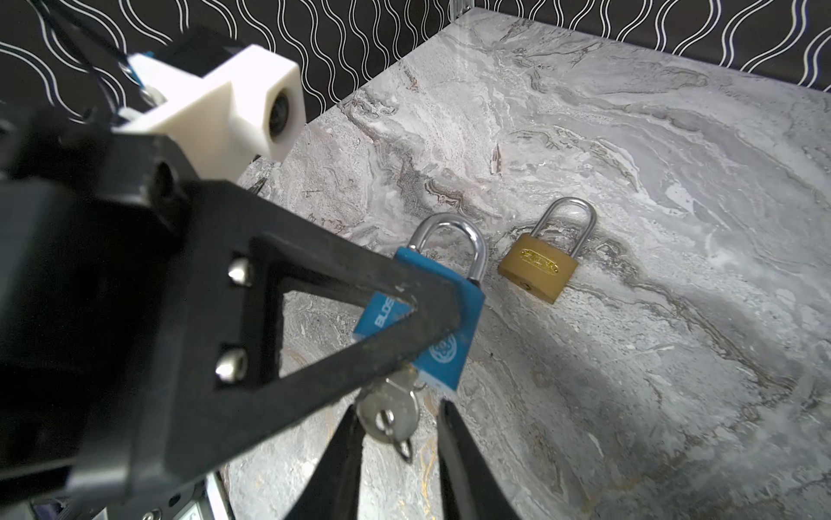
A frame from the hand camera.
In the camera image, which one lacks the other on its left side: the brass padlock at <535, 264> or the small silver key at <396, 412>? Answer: the small silver key
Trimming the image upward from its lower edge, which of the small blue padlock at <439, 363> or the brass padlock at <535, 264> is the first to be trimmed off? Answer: the small blue padlock
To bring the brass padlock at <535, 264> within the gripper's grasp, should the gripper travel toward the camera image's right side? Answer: yes
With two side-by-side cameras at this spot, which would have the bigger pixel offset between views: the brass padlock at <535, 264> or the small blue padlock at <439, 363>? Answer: the small blue padlock
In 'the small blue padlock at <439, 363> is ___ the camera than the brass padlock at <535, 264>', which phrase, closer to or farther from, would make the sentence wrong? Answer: farther from
